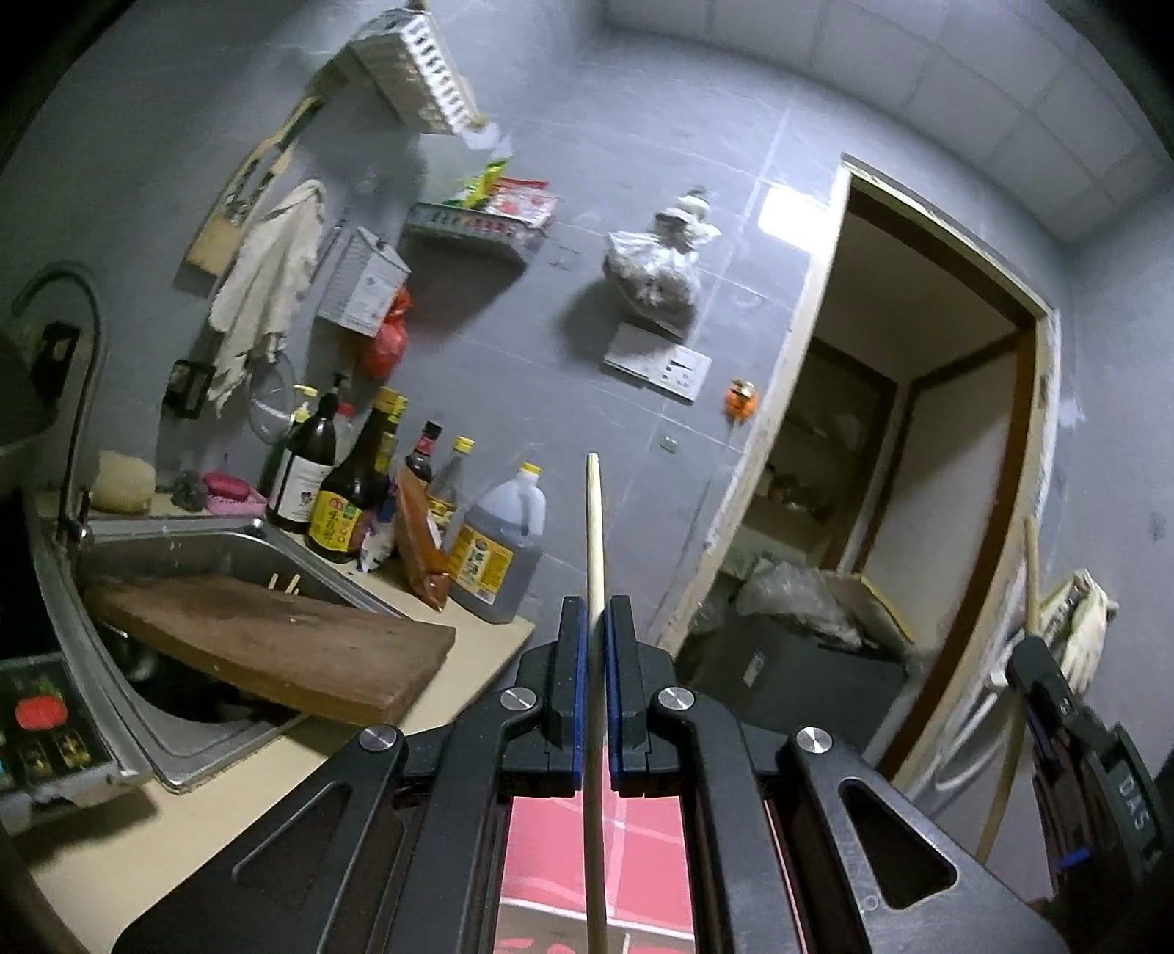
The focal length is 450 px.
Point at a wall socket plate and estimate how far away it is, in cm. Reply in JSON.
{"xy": [674, 369], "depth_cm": 74.5}
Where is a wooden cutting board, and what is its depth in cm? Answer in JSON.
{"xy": [328, 660], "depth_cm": 29.9}
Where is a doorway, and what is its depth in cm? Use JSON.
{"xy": [894, 468], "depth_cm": 171.7}
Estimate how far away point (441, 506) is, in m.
0.739
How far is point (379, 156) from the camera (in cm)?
53.8
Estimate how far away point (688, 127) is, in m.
0.756
